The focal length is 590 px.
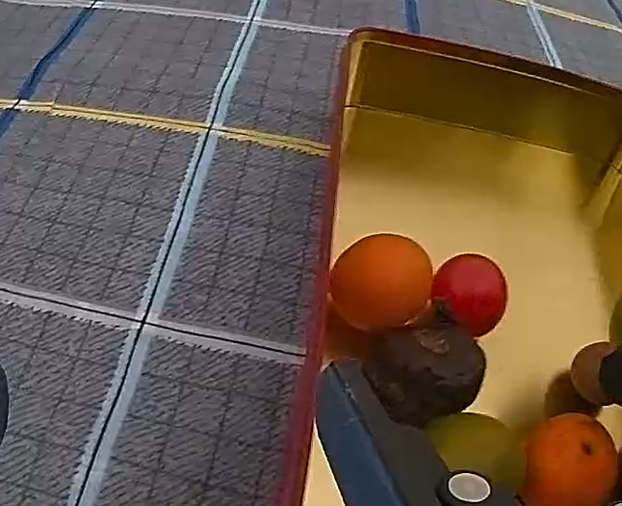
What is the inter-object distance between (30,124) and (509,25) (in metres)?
0.329

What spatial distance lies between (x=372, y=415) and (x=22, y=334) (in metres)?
0.148

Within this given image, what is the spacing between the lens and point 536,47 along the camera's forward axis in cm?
37.8

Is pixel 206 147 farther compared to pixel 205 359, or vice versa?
pixel 206 147

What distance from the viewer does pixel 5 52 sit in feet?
0.961

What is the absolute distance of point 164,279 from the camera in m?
0.219

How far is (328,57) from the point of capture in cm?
32.6

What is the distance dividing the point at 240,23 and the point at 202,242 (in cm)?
17.1

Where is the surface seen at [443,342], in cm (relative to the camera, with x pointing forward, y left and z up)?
(19.1, -4.4, -2.9)

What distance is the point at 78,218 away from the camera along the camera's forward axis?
0.753ft

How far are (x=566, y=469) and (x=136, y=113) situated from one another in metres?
0.241

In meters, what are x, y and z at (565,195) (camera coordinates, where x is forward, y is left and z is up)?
(0.284, -0.133, 0.027)

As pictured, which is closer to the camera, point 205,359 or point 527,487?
point 527,487

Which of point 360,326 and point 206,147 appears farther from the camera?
point 206,147

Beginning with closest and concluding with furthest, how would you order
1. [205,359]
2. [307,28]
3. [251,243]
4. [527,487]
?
[527,487] < [205,359] < [251,243] < [307,28]

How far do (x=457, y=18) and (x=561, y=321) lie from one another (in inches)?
9.36

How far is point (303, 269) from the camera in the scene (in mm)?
233

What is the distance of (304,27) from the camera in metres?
0.344

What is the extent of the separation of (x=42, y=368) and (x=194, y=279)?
0.066m

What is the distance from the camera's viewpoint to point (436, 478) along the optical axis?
0.085 m

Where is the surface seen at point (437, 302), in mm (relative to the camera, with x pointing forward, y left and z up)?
(208, -46, -18)

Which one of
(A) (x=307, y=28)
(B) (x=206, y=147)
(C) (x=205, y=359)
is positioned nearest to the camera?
(C) (x=205, y=359)

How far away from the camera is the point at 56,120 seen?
0.862 ft
